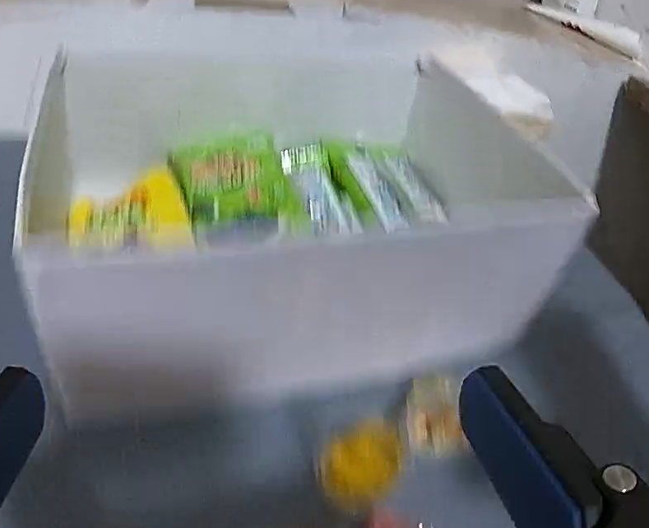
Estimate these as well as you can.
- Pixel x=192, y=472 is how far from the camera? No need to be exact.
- 0.22 m
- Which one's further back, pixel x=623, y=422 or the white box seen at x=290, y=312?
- pixel x=623, y=422
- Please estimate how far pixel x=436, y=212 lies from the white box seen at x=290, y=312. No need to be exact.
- 0.20 m
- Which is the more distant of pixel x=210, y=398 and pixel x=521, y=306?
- pixel x=521, y=306
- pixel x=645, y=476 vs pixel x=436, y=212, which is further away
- pixel x=436, y=212
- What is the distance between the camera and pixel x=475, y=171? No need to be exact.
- 0.35 m
